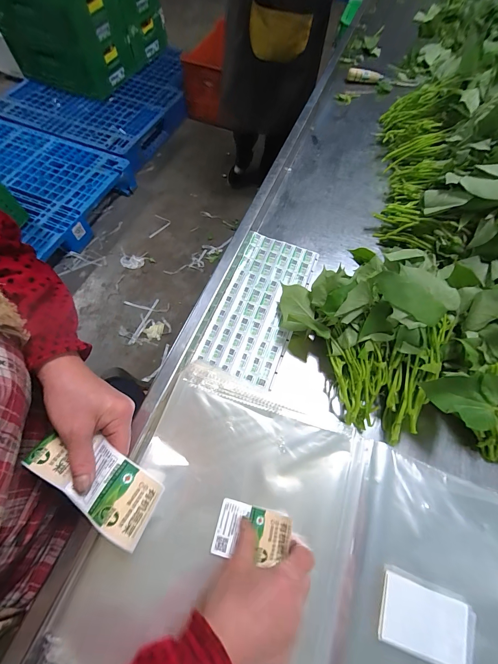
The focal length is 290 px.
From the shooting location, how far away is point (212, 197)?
1.593 meters

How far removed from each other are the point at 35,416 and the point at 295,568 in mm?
321

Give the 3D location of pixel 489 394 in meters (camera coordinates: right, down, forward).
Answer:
(0.279, 0.073, 0.340)

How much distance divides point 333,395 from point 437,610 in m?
0.249

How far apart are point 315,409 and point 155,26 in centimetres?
236.8

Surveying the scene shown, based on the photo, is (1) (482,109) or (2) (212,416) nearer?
(2) (212,416)

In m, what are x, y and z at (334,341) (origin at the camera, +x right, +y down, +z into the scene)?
(0.119, 0.014, 0.408)

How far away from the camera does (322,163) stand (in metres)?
0.628

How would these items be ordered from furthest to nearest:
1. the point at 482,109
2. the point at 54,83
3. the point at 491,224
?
the point at 54,83 > the point at 482,109 > the point at 491,224

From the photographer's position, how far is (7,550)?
0.291 metres

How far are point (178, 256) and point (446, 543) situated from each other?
1381 millimetres

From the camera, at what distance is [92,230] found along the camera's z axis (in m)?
1.438

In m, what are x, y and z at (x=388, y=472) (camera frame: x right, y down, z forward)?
(0.175, 0.177, 0.369)

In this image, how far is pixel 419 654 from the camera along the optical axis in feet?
0.963

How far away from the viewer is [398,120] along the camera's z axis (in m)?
0.666

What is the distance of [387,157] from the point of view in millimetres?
638

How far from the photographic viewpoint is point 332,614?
0.307m

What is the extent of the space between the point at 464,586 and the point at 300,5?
147.1 centimetres

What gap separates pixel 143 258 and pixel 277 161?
100.9cm

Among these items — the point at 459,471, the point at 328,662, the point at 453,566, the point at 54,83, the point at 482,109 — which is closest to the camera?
the point at 328,662

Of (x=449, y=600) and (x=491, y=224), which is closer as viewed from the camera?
(x=449, y=600)

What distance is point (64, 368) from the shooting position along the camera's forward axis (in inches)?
11.45

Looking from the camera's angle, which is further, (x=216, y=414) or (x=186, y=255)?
(x=186, y=255)
